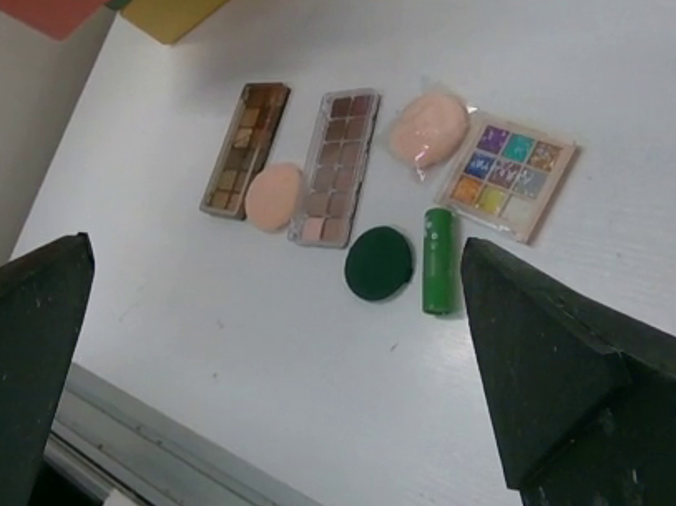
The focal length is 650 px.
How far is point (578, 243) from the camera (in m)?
0.376
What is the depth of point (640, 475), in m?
0.069
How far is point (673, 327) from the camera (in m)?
0.331
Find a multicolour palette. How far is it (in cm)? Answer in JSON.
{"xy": [510, 170], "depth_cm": 41.6}
